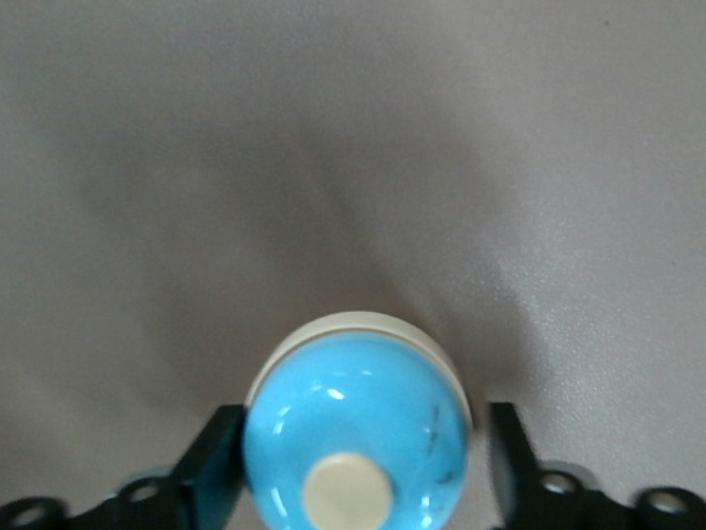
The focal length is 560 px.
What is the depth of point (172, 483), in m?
0.11
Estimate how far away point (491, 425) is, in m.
0.15
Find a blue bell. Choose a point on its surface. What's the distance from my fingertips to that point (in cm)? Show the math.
Where the fingertips would meet: pixel (367, 424), depth: about 16.4 cm
Blue bell: pixel (355, 443), depth: about 12.7 cm
Forward = object depth - fingertip depth = 12.7 - 16.4 = -3.7 cm
Right of the fingertips: about 0.0 cm
Down from the fingertips: about -0.9 cm
Straight-line distance = sqrt(forward^2 + right^2 + down^2) = sqrt((-3.7)^2 + 0.0^2 + (-0.9)^2) = 3.8 cm
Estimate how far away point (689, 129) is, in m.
0.16
